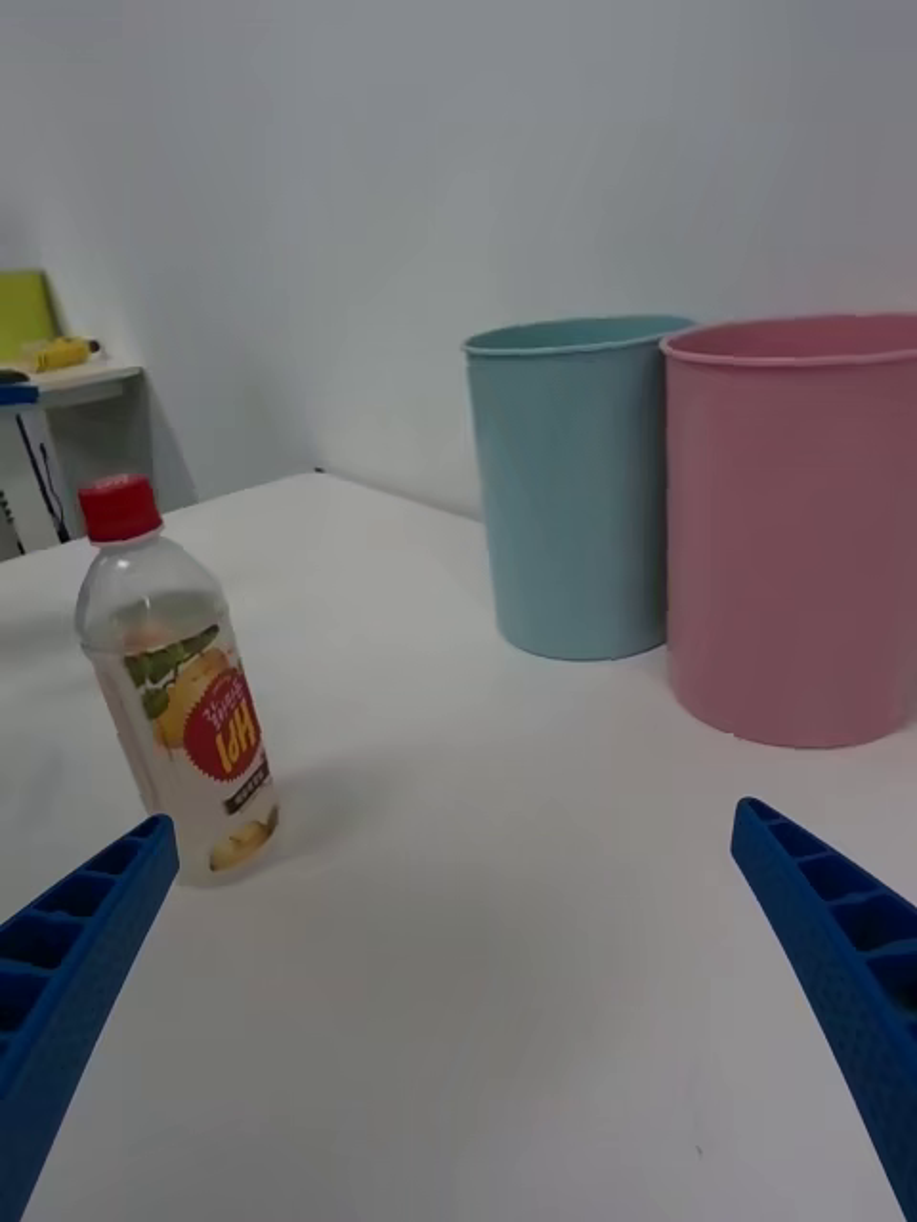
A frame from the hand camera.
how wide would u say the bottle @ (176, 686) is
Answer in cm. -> 6.3 cm
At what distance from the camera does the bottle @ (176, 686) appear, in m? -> 0.336 m
